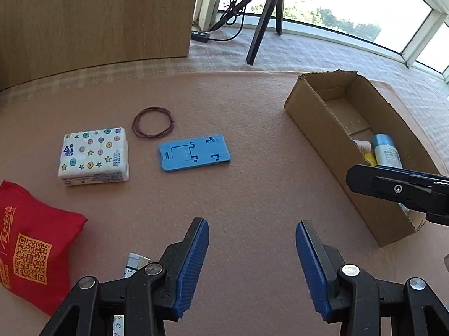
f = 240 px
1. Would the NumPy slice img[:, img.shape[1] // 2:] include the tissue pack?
no
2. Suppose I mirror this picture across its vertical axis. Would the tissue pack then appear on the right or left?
right
